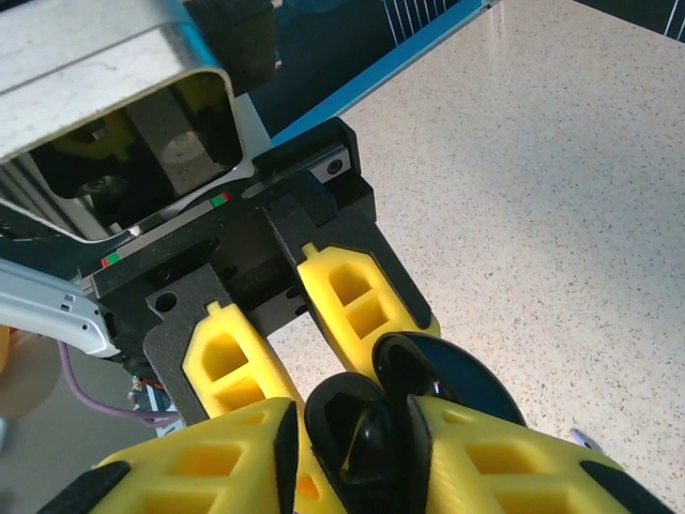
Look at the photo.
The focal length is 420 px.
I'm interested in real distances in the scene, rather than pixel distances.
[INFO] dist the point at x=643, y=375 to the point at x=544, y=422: 104 mm
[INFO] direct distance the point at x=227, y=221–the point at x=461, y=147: 543 mm
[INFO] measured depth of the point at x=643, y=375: 398 mm
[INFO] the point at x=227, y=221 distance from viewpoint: 122 mm
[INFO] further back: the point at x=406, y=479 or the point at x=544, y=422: the point at x=544, y=422
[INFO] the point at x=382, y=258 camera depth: 118 mm
